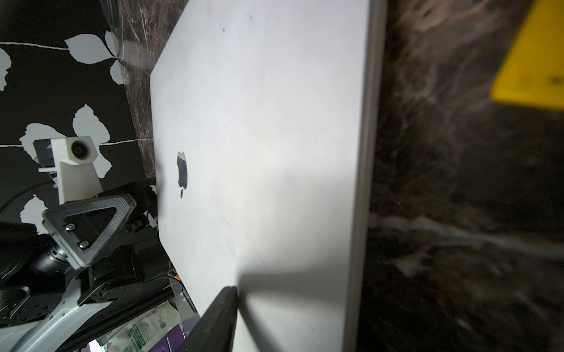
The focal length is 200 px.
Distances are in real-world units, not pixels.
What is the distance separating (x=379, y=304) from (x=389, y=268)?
0.056ft

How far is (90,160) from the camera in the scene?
241 millimetres

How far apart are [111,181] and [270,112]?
2.467 feet

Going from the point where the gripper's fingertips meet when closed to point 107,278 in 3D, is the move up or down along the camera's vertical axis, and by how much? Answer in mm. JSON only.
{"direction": "down", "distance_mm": 104}

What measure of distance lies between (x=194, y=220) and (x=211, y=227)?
0.121 feet

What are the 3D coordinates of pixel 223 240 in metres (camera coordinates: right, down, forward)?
(-0.033, 0.032, 0.115)

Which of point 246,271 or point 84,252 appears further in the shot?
point 84,252

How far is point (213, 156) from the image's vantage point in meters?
0.115

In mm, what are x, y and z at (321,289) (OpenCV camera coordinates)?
(14, 33, 64)

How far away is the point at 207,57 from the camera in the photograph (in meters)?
0.111

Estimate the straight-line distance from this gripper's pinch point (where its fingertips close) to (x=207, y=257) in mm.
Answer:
67

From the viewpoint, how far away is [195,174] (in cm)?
14.5

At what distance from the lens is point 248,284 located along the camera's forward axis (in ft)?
0.317

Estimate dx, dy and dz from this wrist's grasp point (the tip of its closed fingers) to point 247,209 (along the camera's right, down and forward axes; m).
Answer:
(-0.015, -0.038, -0.005)

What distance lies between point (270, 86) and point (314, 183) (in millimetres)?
35

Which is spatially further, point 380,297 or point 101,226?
point 101,226

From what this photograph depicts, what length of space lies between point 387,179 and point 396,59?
0.111ft

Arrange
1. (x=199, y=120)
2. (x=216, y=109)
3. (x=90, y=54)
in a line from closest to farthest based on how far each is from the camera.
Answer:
(x=216, y=109), (x=199, y=120), (x=90, y=54)

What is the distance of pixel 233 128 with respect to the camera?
92 mm

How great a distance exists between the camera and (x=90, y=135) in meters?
0.575

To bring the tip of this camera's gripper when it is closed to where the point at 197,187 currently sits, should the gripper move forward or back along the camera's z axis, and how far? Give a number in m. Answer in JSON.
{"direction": "forward", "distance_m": 0.049}

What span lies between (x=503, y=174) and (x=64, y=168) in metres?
0.340

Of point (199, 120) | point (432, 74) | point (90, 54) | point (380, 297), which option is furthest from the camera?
point (90, 54)

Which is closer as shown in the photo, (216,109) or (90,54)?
(216,109)

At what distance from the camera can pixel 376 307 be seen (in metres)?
0.080

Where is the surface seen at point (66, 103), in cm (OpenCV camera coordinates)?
(-58.2, -19.9, 54.0)

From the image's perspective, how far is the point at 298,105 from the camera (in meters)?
0.061
